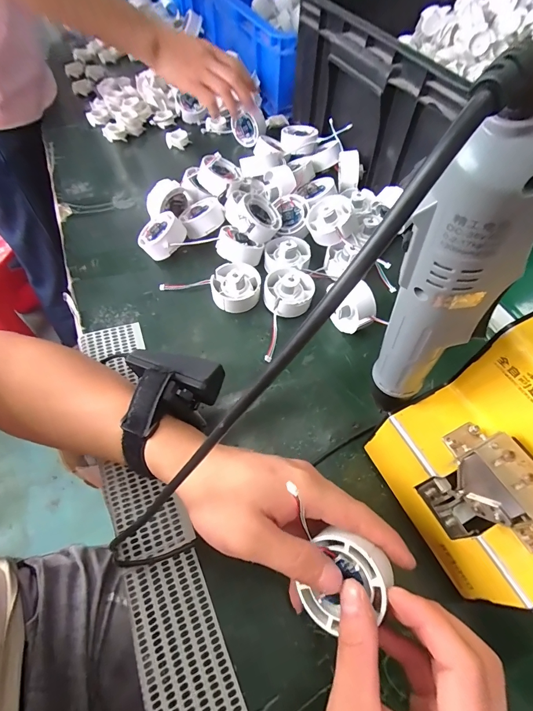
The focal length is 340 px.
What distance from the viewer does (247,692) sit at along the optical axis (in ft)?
0.72

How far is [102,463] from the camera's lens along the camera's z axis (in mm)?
270

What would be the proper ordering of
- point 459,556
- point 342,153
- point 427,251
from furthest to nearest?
point 342,153 → point 459,556 → point 427,251

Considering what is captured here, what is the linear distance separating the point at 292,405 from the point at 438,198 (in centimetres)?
22.8

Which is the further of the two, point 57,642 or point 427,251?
point 57,642

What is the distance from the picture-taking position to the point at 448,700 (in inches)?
6.01

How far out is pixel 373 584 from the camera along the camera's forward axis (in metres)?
0.19

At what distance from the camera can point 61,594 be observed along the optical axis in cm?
36.6

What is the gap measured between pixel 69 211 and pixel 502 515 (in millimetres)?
566

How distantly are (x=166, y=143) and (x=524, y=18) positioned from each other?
1.833ft

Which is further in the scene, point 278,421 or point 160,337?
point 160,337

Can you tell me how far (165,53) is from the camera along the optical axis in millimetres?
465

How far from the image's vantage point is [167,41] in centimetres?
44.5

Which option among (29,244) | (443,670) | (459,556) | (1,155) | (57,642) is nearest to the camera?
(443,670)

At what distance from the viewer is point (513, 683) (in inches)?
8.74

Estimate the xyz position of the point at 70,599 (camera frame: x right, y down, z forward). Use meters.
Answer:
(-0.207, 0.258, 0.364)

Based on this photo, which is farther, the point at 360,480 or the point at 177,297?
the point at 177,297

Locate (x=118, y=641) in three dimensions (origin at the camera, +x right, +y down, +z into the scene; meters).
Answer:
(-0.150, 0.289, 0.348)

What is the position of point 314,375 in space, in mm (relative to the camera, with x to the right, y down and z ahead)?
(47, 20, 336)

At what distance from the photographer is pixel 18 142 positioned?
0.55m

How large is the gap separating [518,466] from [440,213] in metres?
0.16

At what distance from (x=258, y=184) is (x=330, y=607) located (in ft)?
1.58

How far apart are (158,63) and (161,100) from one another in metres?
0.12
